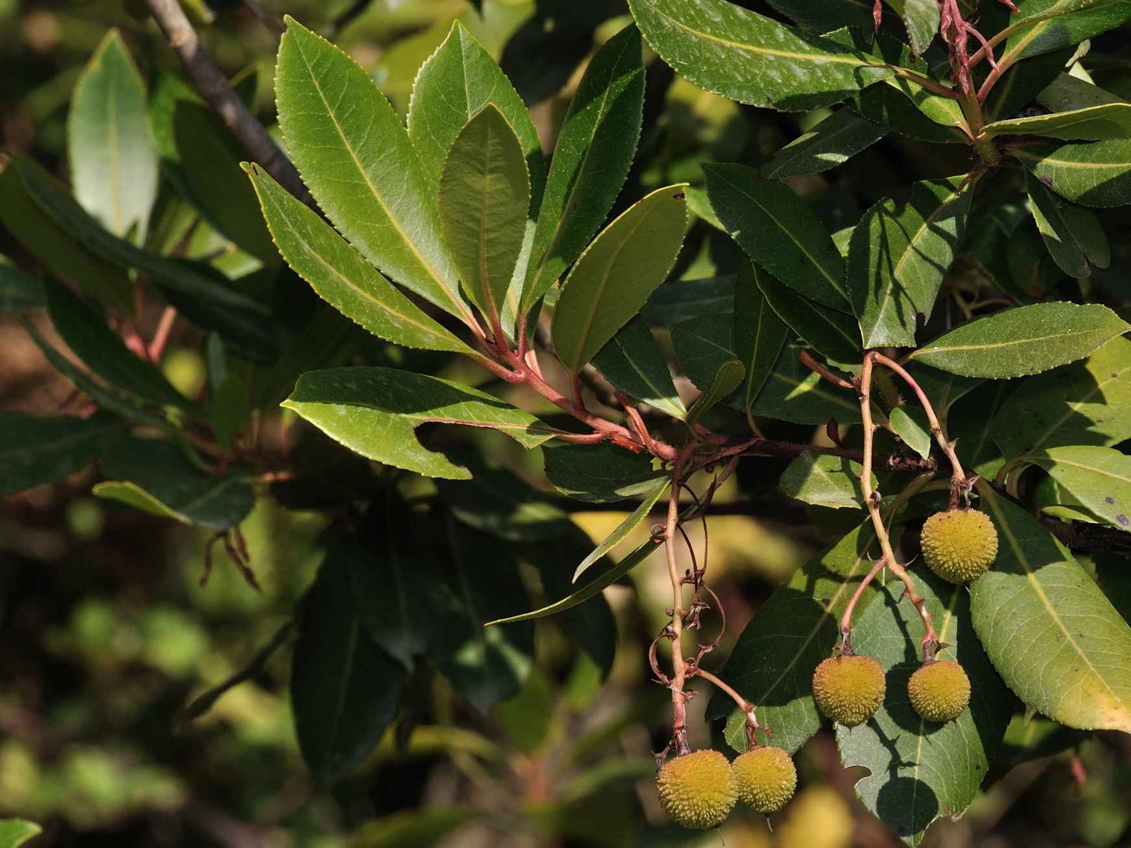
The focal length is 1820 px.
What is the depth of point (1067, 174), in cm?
41.2
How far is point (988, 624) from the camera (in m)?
0.41
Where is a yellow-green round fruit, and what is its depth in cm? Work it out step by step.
Location: (959, 544)
Edges: (922, 546), (997, 542)
Size in pixels = sqrt((997 - 922)^2 + (546 - 542)^2) = 75 px
Actual size ≈ 1.6 cm
Distance = focal length * actual size / size in pixels = 1820 * 1.6 / 75 = 38.8 cm
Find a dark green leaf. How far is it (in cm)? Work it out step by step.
Location: (363, 166)
Edges: (286, 19), (465, 320)
Size in pixels = sqrt((465 - 286)^2 + (320 - 19)^2) = 350 px
Actual size ≈ 8.1 cm
Distance = focal length * actual size / size in pixels = 1820 * 8.1 / 350 = 42.1 cm
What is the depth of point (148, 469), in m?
0.54
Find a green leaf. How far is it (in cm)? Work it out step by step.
Location: (458, 112)
Edges: (444, 39), (513, 325)
Size in pixels = sqrt((513 - 444)^2 + (325 - 39)^2) = 294 px
Actual size ≈ 7.0 cm
Distance = focal length * actual size / size in pixels = 1820 * 7.0 / 294 = 43.3 cm
